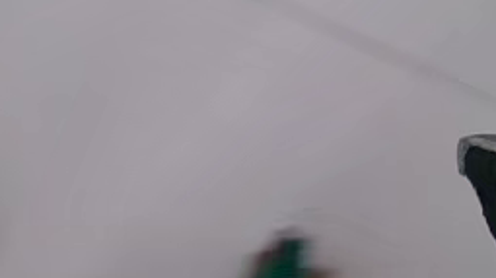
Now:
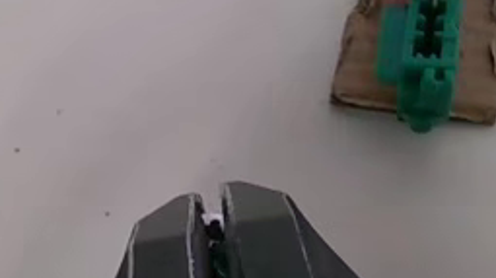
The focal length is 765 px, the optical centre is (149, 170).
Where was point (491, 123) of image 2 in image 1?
out of view
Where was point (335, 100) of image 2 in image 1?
out of view
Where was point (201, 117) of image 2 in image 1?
out of view
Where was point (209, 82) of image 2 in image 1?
out of view
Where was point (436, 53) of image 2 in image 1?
out of view
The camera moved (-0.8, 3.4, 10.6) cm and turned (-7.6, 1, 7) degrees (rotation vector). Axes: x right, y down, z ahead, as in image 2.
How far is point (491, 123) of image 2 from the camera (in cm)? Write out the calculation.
Match in image 1: out of view, so can't triangulate
Depth by eye ≈ 11.2 cm
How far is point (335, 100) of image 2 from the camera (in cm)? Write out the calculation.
Match in image 1: out of view, so can't triangulate
Depth by eye ≈ 11.8 cm
